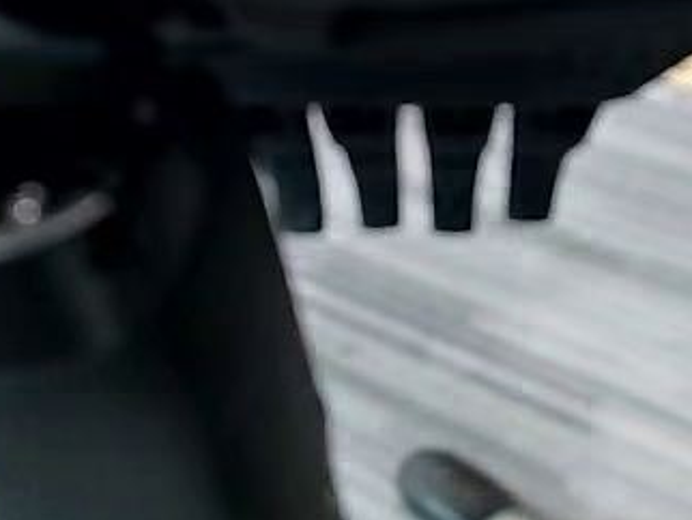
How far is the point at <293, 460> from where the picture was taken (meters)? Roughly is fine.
0.08m.
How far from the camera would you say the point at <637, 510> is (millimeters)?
527mm.
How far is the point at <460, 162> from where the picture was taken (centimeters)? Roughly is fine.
12cm.
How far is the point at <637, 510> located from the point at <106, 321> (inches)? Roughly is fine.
23in.
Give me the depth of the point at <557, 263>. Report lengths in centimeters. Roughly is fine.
61cm.
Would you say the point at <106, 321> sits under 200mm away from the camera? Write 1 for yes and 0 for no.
1
